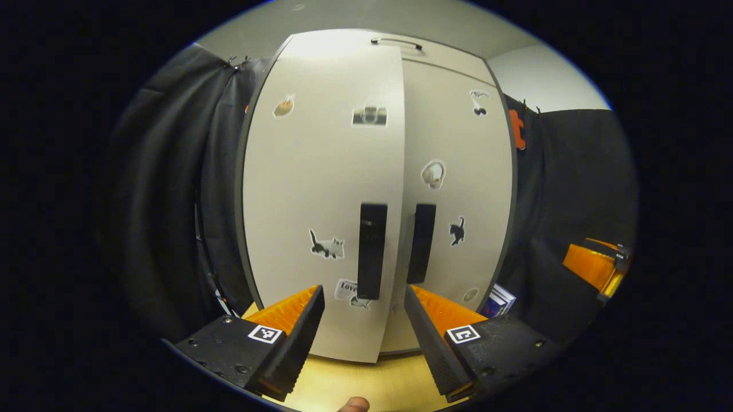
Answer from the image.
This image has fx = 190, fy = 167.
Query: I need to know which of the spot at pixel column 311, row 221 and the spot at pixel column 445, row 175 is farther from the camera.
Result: spot at pixel column 445, row 175
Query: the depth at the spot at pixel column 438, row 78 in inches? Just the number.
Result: 8.1
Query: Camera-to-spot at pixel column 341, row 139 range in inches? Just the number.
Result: 7.1
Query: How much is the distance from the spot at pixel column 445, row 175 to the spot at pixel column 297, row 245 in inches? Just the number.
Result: 8.4
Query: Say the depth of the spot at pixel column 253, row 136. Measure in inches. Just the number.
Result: 7.5
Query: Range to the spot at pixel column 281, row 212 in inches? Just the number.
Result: 7.8
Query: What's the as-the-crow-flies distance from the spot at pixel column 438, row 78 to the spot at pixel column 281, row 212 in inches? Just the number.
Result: 12.9
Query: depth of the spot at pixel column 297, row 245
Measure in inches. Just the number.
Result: 8.0
